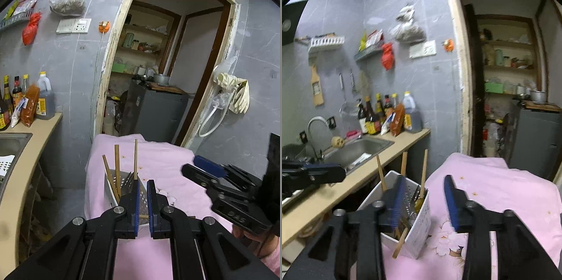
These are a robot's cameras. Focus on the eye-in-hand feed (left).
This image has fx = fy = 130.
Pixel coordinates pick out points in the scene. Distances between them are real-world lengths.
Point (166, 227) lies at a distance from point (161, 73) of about 2047 mm.
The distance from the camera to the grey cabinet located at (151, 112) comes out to 1220 mm.
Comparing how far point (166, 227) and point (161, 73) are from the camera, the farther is point (161, 73).
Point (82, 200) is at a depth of 1008 mm.
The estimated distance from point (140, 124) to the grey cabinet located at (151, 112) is 164 mm.
